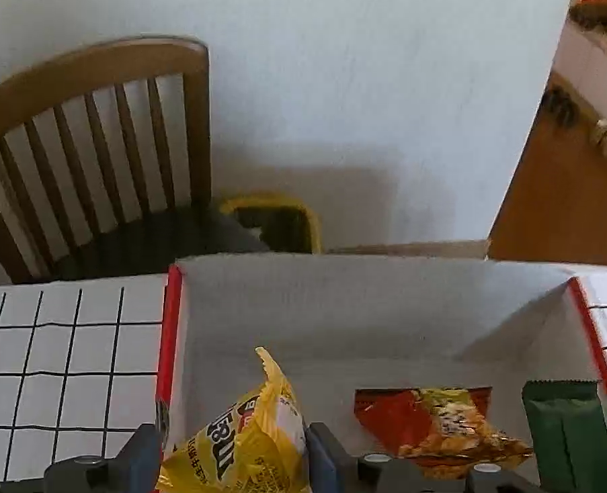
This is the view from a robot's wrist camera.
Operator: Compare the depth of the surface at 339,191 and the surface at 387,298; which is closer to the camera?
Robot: The surface at 387,298
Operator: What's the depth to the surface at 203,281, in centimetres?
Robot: ~31.0 cm
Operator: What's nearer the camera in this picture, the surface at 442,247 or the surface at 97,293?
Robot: The surface at 97,293
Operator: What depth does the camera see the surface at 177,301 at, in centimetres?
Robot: ~28.4 cm
